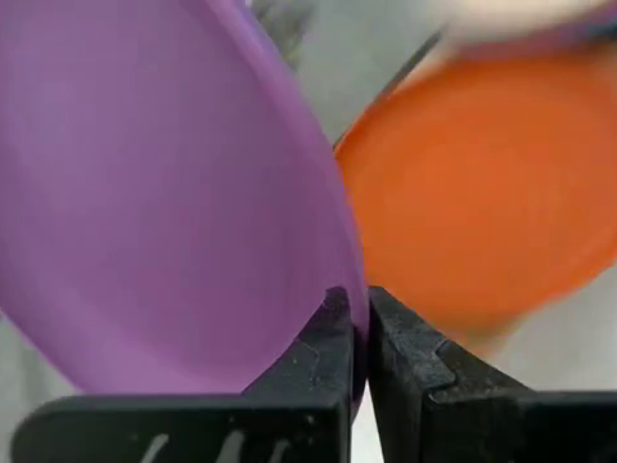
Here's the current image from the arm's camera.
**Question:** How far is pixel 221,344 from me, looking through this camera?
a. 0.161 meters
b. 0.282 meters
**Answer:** a. 0.161 meters

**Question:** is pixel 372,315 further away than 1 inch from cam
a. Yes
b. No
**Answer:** a. Yes

